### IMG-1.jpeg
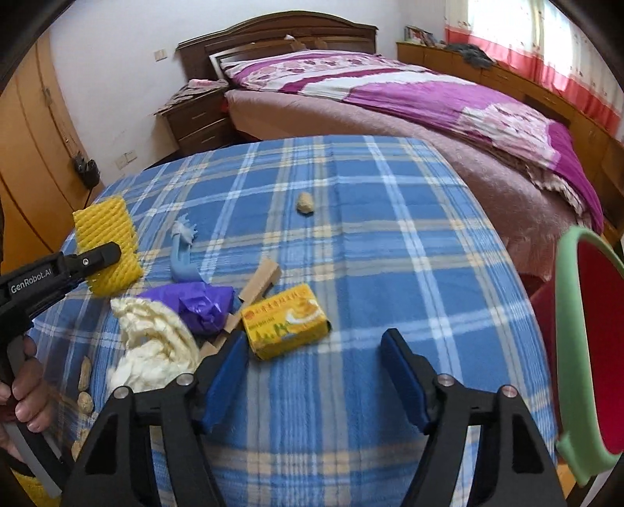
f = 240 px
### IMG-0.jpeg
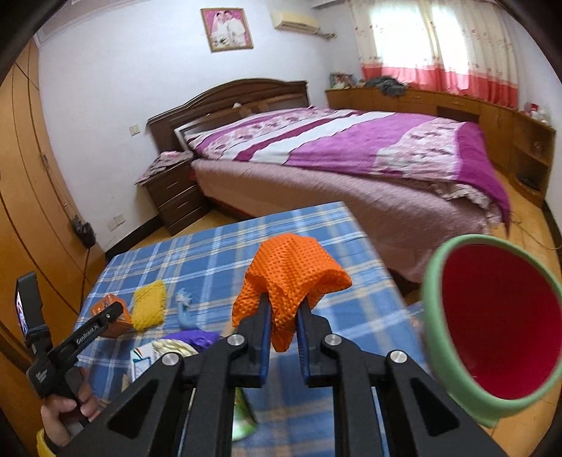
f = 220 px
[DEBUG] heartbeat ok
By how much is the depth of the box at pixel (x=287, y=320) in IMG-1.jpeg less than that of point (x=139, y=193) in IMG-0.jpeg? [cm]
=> 148.4 cm
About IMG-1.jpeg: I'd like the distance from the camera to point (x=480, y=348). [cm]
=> Roughly 11.2 cm
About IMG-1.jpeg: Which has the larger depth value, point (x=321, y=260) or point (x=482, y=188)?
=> Point (x=482, y=188)
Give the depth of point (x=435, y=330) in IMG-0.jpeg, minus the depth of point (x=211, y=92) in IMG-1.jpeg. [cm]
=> -98.4 cm
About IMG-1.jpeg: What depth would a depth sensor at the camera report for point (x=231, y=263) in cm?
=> Roughly 16.7 cm
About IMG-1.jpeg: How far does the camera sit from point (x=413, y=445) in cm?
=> Roughly 8.8 cm
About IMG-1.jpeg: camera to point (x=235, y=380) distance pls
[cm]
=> Roughly 9.3 cm
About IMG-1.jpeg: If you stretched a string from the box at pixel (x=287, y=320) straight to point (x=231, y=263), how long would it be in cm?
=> Roughly 7.4 cm
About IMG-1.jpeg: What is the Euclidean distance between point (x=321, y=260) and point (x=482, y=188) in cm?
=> Roughly 52.0 cm
